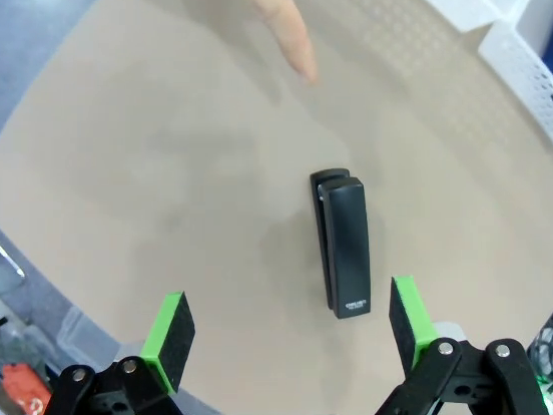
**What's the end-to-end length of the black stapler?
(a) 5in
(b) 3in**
a

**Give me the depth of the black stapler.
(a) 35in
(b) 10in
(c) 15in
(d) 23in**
b

